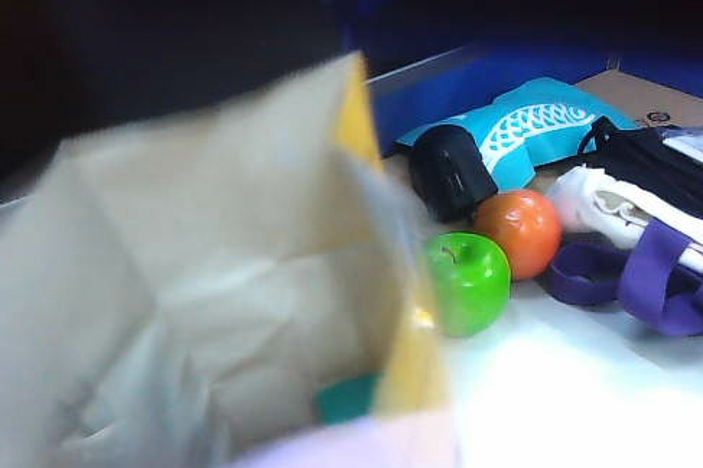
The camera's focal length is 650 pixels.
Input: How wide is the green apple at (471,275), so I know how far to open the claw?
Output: Probably around 6 centimeters.
